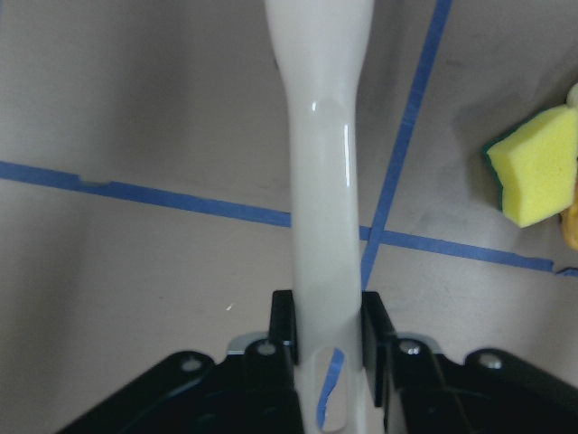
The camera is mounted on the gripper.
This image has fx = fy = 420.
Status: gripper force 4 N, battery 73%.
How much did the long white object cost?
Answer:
I can't tell what it cost from a photo.
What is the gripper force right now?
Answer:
The gripper force is 4 N.
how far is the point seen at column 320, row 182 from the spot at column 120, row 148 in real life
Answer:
16.3 cm
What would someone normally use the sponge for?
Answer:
Scrubbing and washing dishes or surfaces
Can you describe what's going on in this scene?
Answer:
A black gripper is at the bottom of the view, with a long, glossy white object between its fingers. Behind it is a grey surface marked with crossing blue lines. A yellow sponge with a dark green side sits at the right, next to a partly visible orange-yellow item.
